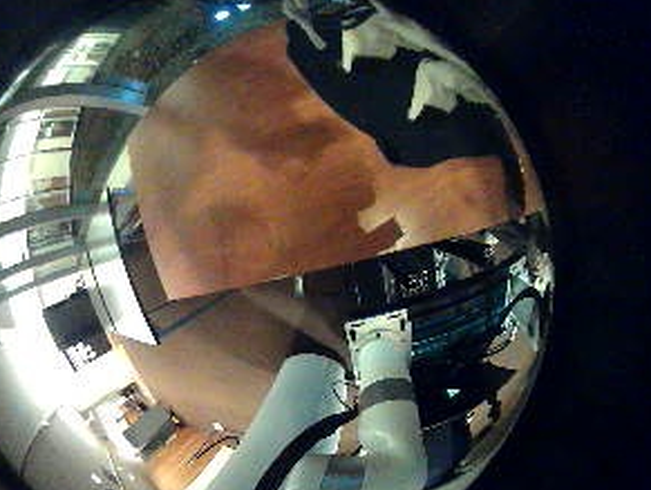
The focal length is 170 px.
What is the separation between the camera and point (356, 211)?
265 mm

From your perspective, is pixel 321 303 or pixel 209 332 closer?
pixel 321 303

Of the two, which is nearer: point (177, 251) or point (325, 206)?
point (325, 206)

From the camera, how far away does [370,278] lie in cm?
86.3

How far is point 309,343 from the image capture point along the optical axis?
1099mm

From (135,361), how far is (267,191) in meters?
5.644

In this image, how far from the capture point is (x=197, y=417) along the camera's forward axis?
161.7 centimetres

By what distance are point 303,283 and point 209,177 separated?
0.869 m

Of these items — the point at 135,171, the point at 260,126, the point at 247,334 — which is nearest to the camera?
the point at 260,126

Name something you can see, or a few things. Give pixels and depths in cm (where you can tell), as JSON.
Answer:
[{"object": "white arm bases", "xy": [392, 444]}, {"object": "garment", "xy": [412, 99]}, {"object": "table", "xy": [256, 177], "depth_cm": 26.7}]

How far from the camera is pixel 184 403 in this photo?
62.56 inches

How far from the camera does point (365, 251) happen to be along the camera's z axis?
272 millimetres

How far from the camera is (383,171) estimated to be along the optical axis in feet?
0.839

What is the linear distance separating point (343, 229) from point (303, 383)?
92.4 cm

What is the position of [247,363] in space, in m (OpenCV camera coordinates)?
(-0.644, 1.109, 1.191)

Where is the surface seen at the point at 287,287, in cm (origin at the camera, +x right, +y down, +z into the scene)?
(-23.7, 27.6, 105.8)

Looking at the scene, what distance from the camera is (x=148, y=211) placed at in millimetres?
288

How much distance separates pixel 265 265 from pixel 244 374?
1.681m
